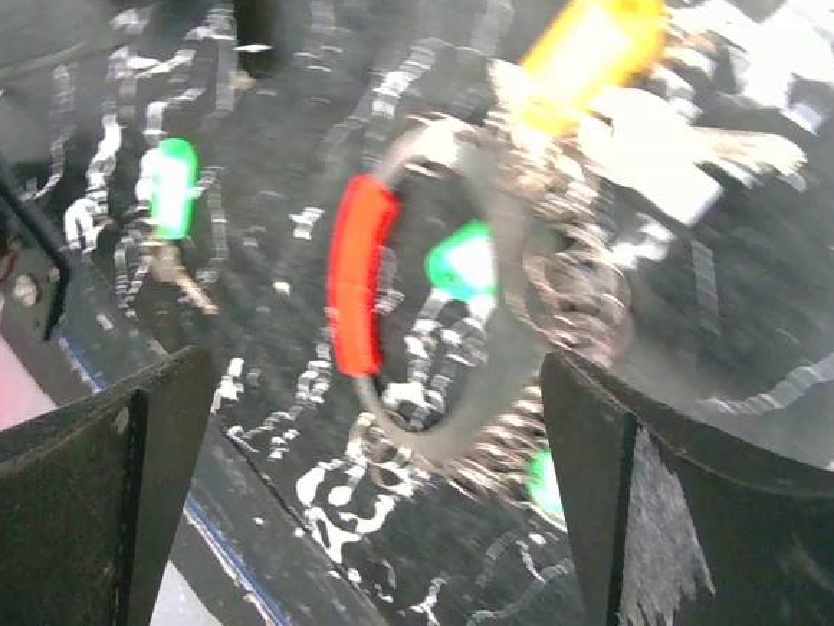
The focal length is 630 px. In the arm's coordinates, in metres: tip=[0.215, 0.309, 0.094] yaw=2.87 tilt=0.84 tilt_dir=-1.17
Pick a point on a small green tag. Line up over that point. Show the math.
Small green tag: at (462, 255)
Going straight down, the gripper lands at: (514, 289)
Gap right in the image ≈ -0.020 m
Gap up in the image ≈ 0.010 m
Image right, in the arm's axes = (cos(yaw), sin(yaw)) = (cos(2.87), sin(2.87)) = (-0.963, 0.268)
Image up, in the arm's axes = (-sin(yaw), cos(yaw)) = (-0.268, -0.963)
Move = gap right × image right + gap up × image up = -0.020 × (-0.963, 0.268) + 0.010 × (-0.268, -0.963) = (0.017, -0.015) m
New position = tip + move = (0.215, 0.309) + (0.017, -0.015) = (0.232, 0.294) m
Distance to move = √(0.017² + (-0.015)²) = 0.023 m
Lined up already (within 0.02 m)? 0.023 ≥ 0.02, so no
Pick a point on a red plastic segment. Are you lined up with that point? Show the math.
Red plastic segment: at (368, 202)
Going straight down, the gripper lands at: (514, 289)
Gap right in the image ≈ -0.056 m
Gap up in the image ≈ 0.027 m
Image right, in the arm's axes = (cos(yaw), sin(yaw)) = (cos(2.87), sin(2.87)) = (-0.963, 0.268)
Image up, in the arm's axes = (-sin(yaw), cos(yaw)) = (-0.268, -0.963)
Move = gap right × image right + gap up × image up = -0.056 × (-0.963, 0.268) + 0.027 × (-0.268, -0.963) = (0.047, -0.041) m
New position = tip + move = (0.215, 0.309) + (0.047, -0.041) = (0.262, 0.268) m
Distance to move = √(0.047² + (-0.041)²) = 0.062 m
Lined up (within 0.02 m)? 0.062 ≥ 0.02, so no
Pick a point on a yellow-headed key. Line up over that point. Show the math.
Yellow-headed key: at (597, 46)
Going straight down, the gripper lands at: (514, 289)
Gap right in the image ≈ 0.025 m
Gap up in the image ≈ 0.077 m
Image right, in the arm's axes = (cos(yaw), sin(yaw)) = (cos(2.87), sin(2.87)) = (-0.963, 0.268)
Image up, in the arm's axes = (-sin(yaw), cos(yaw)) = (-0.268, -0.963)
Move = gap right × image right + gap up × image up = 0.025 × (-0.963, 0.268) + 0.077 × (-0.268, -0.963) = (-0.045, -0.067) m
New position = tip + move = (0.215, 0.309) + (-0.045, -0.067) = (0.170, 0.242) m
Distance to move = √((-0.045)² + (-0.067)²) = 0.081 m
Lined up already (within 0.02 m)? 0.081 ≥ 0.02, so no
